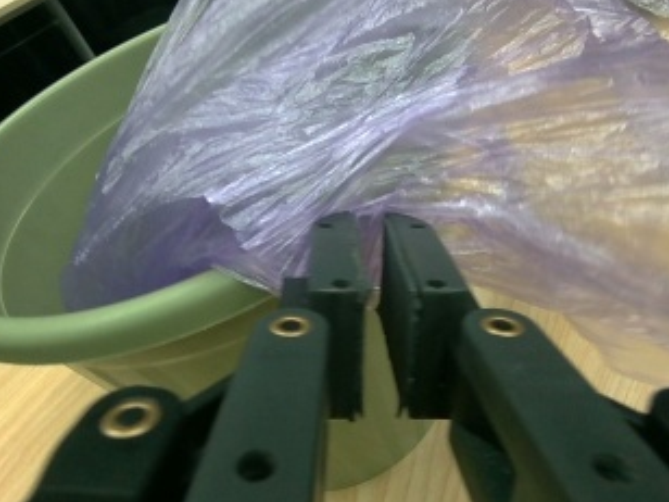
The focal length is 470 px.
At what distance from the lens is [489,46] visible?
0.13 metres

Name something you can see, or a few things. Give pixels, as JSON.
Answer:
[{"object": "film", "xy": [363, 227]}]

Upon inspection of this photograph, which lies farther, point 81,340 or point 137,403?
point 81,340

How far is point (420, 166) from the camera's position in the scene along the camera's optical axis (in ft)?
0.36

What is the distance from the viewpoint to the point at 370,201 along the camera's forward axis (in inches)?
4.31

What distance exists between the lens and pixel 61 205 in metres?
0.23

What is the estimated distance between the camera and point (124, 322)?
107mm

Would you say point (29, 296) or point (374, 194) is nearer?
point (374, 194)

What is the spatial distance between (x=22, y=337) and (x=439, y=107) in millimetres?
121

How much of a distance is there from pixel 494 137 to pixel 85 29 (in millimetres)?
2369

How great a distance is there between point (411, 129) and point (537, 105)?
0.111 ft

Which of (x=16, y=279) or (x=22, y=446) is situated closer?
(x=16, y=279)

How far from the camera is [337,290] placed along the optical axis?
0.08 metres

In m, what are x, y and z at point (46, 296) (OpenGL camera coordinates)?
(-0.129, -0.020, -0.208)

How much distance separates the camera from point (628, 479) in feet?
0.15

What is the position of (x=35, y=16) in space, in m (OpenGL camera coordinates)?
(-1.156, 0.909, -1.780)

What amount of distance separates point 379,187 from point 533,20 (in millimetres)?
74

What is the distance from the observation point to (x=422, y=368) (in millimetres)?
82
